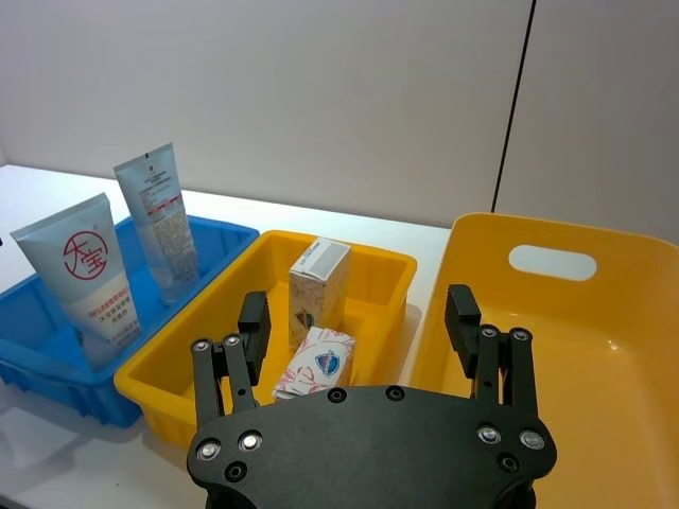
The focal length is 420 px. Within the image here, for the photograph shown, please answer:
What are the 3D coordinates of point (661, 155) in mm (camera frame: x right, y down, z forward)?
(362, -111, 468)

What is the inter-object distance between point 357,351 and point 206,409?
0.292 m

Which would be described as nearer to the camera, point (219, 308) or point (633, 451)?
point (633, 451)

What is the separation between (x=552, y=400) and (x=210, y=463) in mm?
348

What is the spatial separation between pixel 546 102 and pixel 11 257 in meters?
0.723

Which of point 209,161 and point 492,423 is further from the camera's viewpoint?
point 209,161

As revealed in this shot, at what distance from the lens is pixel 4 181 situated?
0.769 metres

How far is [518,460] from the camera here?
0.100 m

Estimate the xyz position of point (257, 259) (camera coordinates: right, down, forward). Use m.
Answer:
(-0.093, 0.006, 0.459)

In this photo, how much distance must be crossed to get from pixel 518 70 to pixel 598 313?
27.7cm

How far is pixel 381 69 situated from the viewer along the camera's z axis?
51.4 centimetres

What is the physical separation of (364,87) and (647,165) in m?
0.349

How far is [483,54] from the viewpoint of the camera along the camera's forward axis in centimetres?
46.8

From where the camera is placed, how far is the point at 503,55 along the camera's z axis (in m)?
0.462

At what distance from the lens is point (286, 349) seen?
41.6 centimetres

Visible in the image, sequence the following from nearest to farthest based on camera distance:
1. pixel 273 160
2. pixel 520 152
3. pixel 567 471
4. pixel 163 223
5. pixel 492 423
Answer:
pixel 492 423
pixel 567 471
pixel 163 223
pixel 520 152
pixel 273 160

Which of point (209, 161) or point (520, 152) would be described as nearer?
point (520, 152)

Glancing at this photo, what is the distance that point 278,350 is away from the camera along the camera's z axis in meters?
0.417

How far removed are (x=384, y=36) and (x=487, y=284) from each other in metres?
0.314

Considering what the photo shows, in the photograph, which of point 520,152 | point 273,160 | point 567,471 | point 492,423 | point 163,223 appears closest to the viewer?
point 492,423

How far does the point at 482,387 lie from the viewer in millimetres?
138

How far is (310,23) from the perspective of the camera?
0.511 m

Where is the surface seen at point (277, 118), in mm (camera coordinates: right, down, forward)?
(-93, -195, 598)
